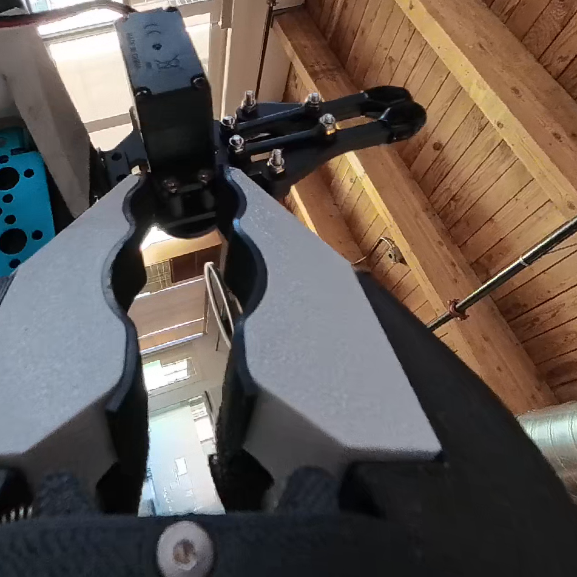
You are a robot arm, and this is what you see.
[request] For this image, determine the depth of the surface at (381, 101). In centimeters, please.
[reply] 17.3 centimeters.
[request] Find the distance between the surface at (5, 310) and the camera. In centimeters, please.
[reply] 7.9 centimeters.
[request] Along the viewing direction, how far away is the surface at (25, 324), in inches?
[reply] 3.0 inches.
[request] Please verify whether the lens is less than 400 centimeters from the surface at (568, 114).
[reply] Yes.
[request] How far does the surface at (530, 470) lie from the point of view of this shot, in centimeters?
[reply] 7.3 centimeters.
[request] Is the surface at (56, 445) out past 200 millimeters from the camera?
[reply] No.
